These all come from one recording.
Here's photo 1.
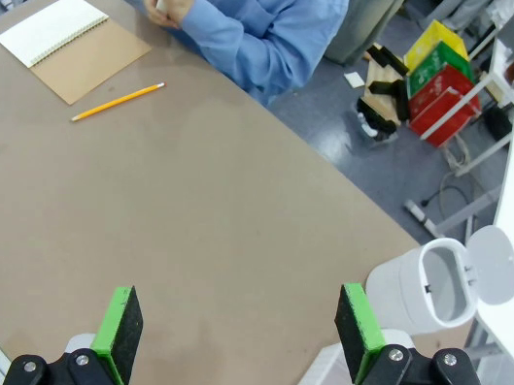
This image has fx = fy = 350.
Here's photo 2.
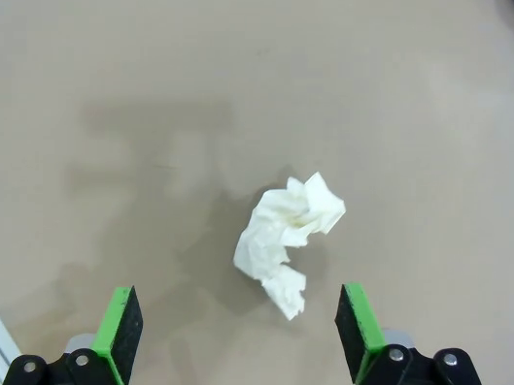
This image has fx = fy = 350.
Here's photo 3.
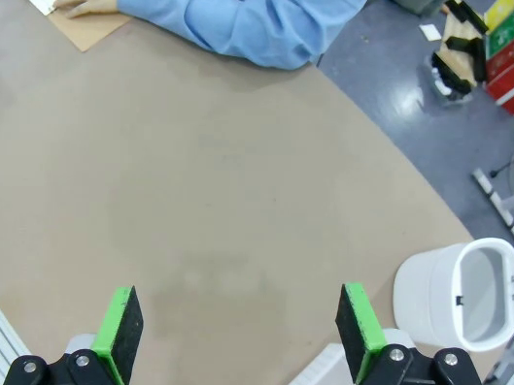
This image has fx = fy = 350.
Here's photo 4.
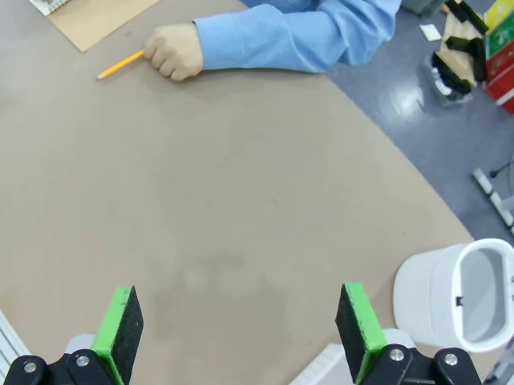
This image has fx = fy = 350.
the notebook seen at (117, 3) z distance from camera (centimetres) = 51.9
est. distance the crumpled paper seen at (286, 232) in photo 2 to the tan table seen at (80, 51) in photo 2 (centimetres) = 14.6
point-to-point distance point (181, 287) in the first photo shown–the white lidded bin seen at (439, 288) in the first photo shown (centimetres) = 42.8
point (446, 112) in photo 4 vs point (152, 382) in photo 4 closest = point (152, 382) in photo 4
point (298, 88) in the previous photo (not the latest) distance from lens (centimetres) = 52.3
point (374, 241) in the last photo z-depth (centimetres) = 47.8
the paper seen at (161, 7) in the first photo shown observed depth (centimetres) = 56.2
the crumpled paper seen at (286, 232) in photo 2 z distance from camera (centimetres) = 16.5
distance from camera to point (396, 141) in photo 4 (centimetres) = 158.5
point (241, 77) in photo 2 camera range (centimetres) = 18.8
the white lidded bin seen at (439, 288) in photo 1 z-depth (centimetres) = 54.1
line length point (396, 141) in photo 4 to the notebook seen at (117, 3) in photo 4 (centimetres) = 140.1
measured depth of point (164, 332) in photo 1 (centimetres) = 43.5
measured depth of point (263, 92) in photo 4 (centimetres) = 51.1
